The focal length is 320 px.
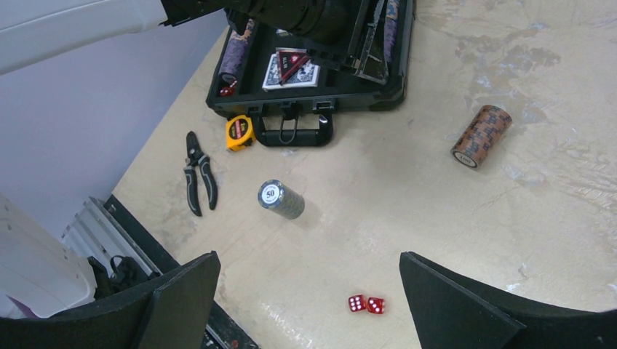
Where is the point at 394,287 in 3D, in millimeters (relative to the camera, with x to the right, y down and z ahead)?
(97, 132, 380)

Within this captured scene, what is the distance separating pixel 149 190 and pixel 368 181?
16.82 inches

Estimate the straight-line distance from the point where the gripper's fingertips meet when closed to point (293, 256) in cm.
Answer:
30.9

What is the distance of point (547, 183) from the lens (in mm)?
354

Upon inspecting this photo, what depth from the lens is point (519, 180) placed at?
366 millimetres

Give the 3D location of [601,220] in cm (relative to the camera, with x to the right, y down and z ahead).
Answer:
(29.8, 4.4, 32.4)

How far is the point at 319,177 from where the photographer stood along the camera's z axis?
470mm

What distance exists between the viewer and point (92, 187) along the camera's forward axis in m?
0.644

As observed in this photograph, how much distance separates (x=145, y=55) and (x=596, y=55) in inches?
27.97

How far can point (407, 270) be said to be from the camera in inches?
5.29

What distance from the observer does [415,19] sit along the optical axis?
0.499 metres

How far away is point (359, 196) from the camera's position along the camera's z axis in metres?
0.436

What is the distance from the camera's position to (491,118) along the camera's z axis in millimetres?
363

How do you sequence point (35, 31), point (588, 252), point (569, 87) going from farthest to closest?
point (569, 87)
point (588, 252)
point (35, 31)

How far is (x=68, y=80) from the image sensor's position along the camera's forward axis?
1.748ft

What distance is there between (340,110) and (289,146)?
96mm

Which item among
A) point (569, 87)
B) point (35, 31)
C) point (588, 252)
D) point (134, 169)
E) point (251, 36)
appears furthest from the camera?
point (134, 169)

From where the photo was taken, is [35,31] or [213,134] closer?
[35,31]

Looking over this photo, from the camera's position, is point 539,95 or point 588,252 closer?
point 588,252

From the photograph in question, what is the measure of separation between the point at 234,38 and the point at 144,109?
0.837ft

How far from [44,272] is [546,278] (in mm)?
519

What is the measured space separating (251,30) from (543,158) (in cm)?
48.9

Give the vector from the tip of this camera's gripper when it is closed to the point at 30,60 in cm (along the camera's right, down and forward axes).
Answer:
(-17.8, -11.1, 5.3)

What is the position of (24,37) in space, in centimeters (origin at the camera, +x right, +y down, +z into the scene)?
(-17.5, -8.5, 18.9)

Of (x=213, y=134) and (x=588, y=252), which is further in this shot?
(x=213, y=134)

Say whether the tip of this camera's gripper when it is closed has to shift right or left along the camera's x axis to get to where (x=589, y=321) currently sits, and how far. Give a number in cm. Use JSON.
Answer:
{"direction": "right", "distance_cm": 4.5}

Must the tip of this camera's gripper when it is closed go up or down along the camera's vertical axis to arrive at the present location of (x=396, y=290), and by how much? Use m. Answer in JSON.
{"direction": "down", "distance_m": 0.099}
